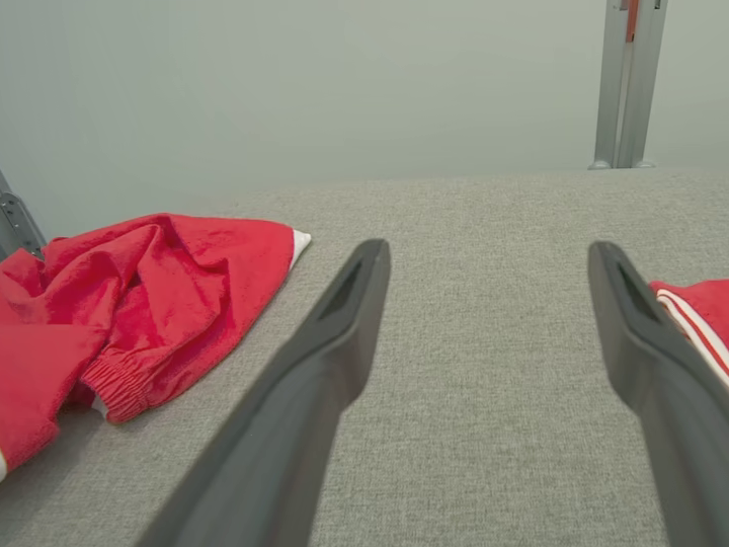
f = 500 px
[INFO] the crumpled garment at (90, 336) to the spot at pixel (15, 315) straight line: 64 mm
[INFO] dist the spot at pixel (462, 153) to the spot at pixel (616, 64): 262 mm
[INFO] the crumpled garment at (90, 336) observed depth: 292 mm
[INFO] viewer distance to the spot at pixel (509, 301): 296 mm
